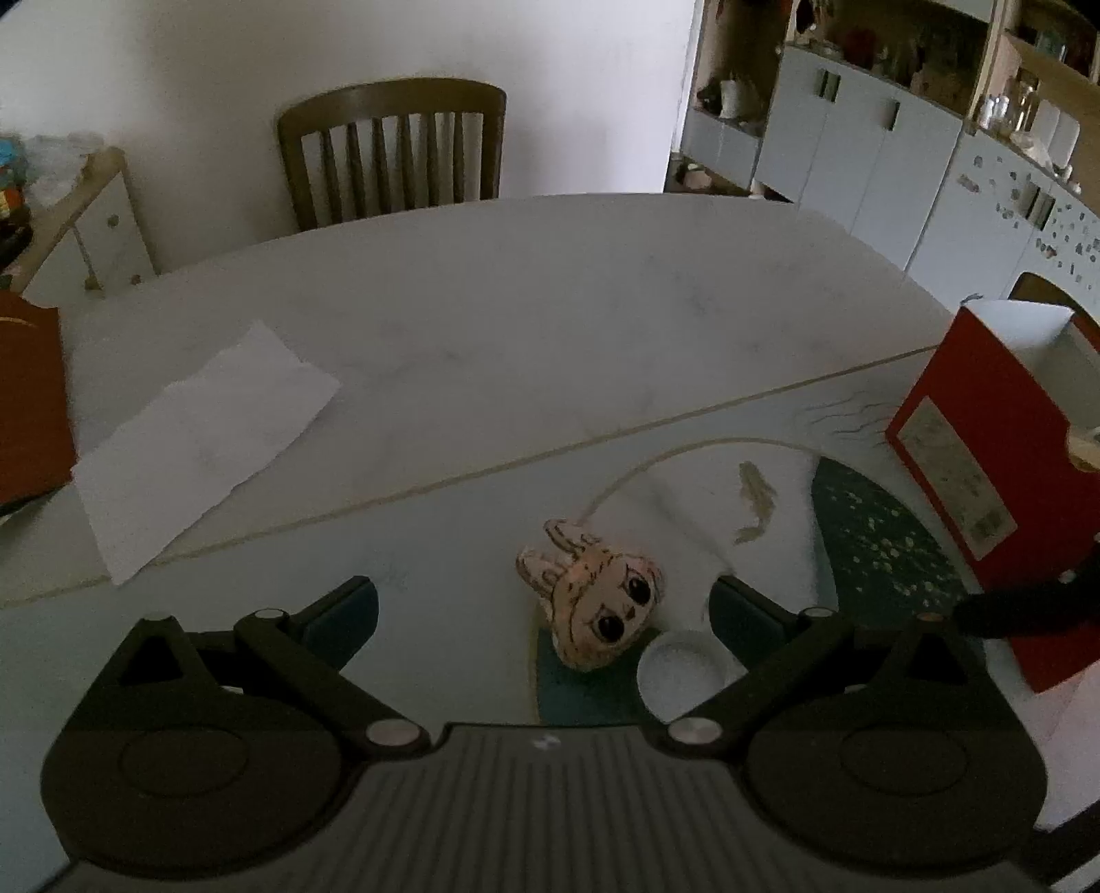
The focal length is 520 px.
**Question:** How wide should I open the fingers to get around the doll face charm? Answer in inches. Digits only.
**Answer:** 2

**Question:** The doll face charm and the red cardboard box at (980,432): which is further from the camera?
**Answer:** red cardboard box

